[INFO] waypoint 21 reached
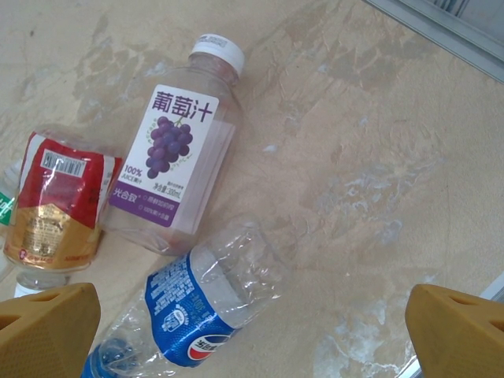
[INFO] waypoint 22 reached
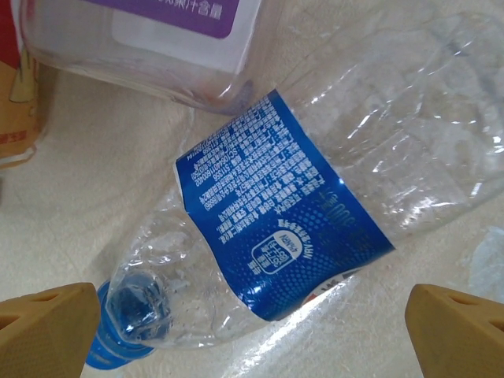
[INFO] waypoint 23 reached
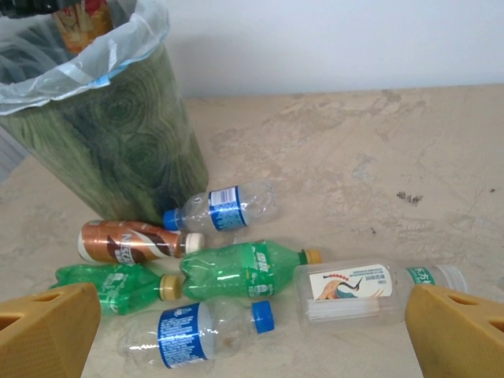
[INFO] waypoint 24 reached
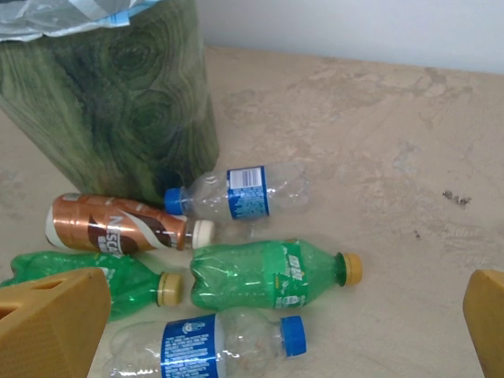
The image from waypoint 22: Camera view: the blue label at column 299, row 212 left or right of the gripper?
My answer: right.
